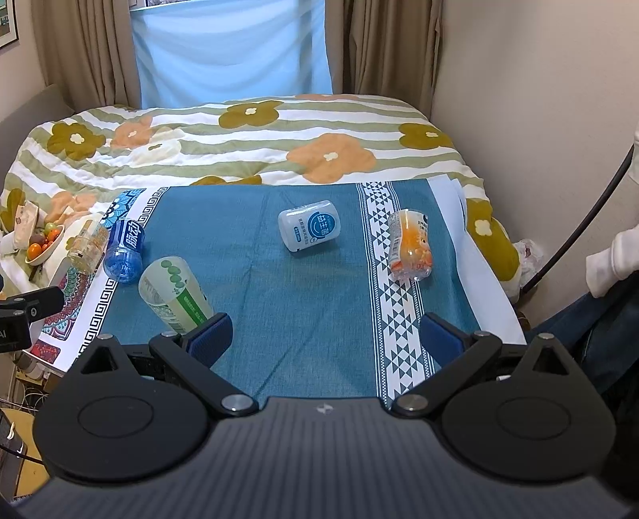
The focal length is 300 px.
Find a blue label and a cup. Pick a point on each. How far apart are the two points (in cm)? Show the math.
Blue label: pixel (320, 222), depth ~ 41.0 cm
Cup: pixel (160, 283), depth ~ 27.0 cm
Offset across the image ~ 17.6 cm
Depth offset = 41.0 - 27.0 = 14.0 cm
Distance = sqrt(offset across the image**2 + depth offset**2) = sqrt(17.6**2 + 14.0**2) = 22.5 cm
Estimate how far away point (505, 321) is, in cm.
28.5
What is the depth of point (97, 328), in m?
0.339
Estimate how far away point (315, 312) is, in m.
0.373
